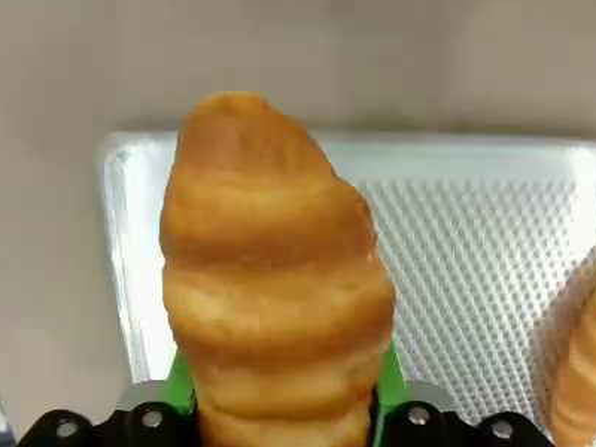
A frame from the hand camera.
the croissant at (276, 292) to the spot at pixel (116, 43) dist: 195 millimeters.
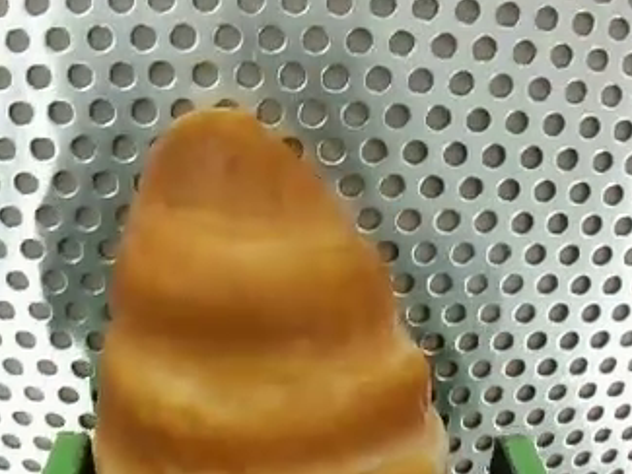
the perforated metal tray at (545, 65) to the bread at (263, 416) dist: 85 millimeters.
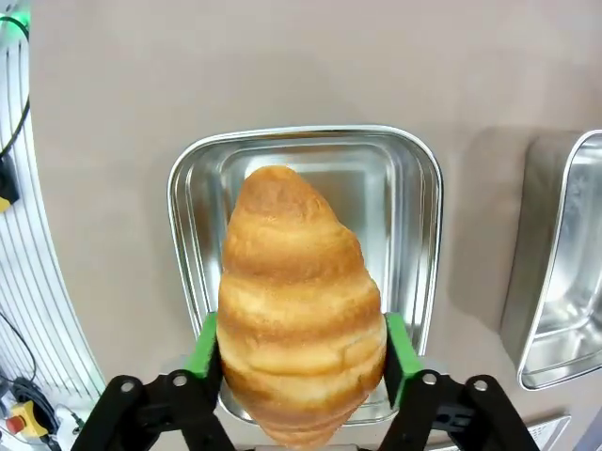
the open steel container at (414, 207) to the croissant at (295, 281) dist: 110 millimeters.
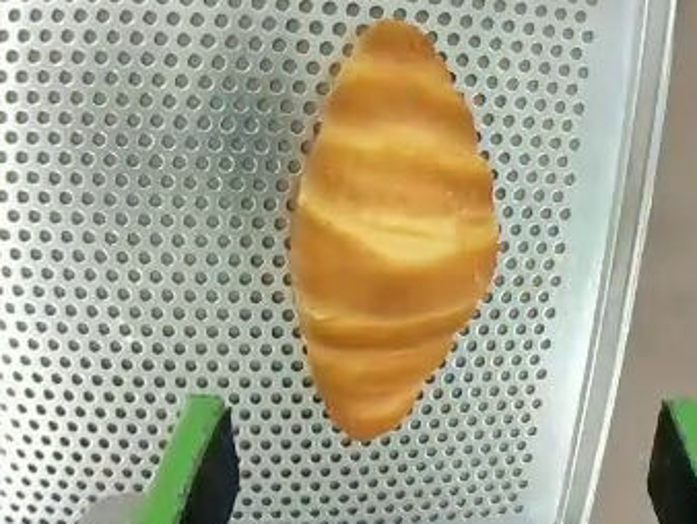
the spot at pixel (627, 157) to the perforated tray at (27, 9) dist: 228 millimeters.
